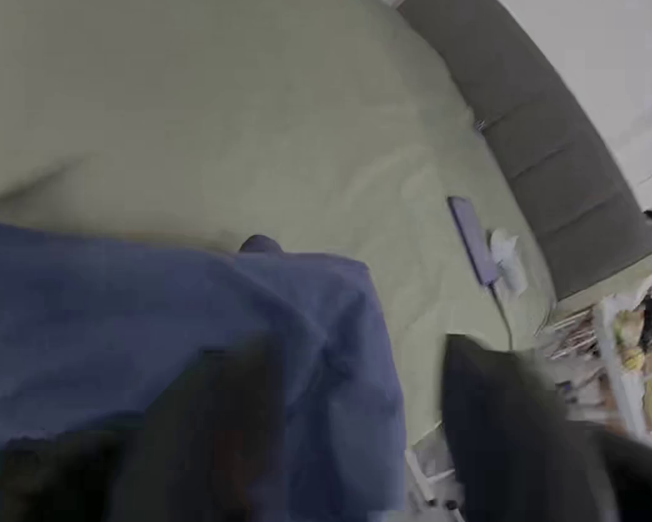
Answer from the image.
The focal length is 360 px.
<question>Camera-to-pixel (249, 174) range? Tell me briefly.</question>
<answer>About 28.9 cm.</answer>
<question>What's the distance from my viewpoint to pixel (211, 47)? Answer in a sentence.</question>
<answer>The depth is 30.6 cm.</answer>
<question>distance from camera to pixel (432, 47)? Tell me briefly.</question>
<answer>Roughly 91.7 cm from the viewpoint.</answer>
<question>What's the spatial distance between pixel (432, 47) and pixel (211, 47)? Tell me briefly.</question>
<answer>Around 87.4 cm.</answer>
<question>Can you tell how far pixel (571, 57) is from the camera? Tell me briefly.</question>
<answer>Around 161.4 cm.</answer>
